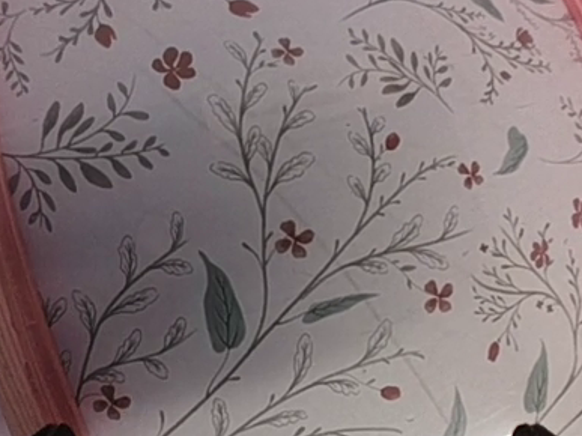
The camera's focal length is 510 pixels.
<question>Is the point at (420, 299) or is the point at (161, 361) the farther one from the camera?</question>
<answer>The point at (420, 299).</answer>
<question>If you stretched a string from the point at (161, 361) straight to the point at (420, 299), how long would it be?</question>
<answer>About 3.9in.</answer>
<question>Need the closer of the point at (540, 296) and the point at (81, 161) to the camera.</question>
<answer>The point at (81, 161).</answer>
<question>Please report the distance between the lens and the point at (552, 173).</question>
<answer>About 8.7in.</answer>
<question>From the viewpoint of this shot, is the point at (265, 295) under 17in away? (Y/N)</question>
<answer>Y.</answer>
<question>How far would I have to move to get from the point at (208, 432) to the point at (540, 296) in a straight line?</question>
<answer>About 5.9in.</answer>
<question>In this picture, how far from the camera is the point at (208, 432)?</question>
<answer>About 6.5in.</answer>
